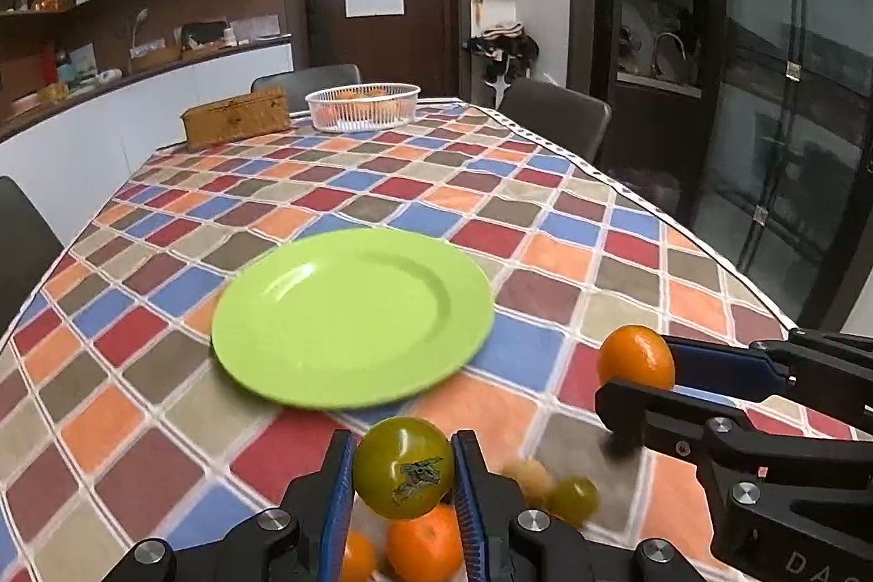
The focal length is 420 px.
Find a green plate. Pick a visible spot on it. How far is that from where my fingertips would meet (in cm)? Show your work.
Where the fingertips would meet: pixel (402, 445), depth ~ 13.1 cm
Green plate: pixel (348, 316), depth ~ 32.6 cm
Forward = object depth - fingertip depth = 32.6 - 13.1 = 19.5 cm
Right of the fingertips ~ -4.2 cm
Down from the fingertips ~ -4.9 cm
Straight-line distance = sqrt(forward**2 + right**2 + down**2) = sqrt(19.5**2 + (-4.2)**2 + (-4.9)**2) = 20.5 cm
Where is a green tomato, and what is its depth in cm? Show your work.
Location: (405, 458)
Edge pixels: (353, 468), (453, 468)
Apparent size = 453 - 353 = 100 px
Real size ~ 2.7 cm
Depth = focal length * real size / apparent size = 420 * 2.7 / 100 = 11.3 cm
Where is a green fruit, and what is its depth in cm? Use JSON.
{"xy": [572, 501], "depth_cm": 18.3}
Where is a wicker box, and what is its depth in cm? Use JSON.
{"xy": [242, 116], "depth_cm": 81.6}
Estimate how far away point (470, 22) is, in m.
1.819
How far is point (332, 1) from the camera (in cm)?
173.7
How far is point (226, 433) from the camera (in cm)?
24.8
